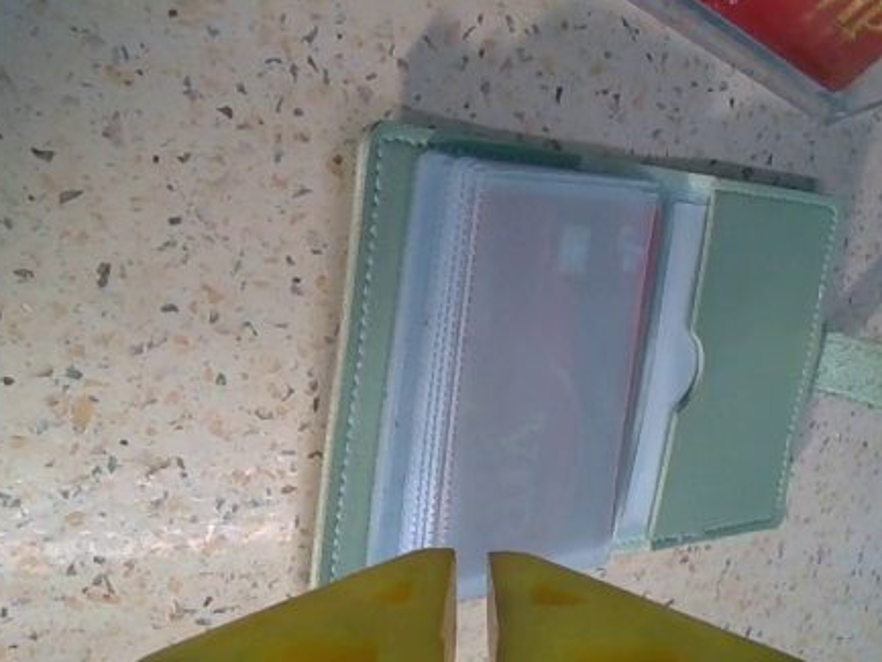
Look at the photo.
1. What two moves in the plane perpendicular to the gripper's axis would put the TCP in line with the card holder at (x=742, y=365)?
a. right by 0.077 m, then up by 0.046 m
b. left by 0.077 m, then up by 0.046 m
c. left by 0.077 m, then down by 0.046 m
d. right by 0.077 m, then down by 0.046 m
d
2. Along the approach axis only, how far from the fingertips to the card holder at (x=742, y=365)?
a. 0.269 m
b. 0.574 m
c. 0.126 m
c
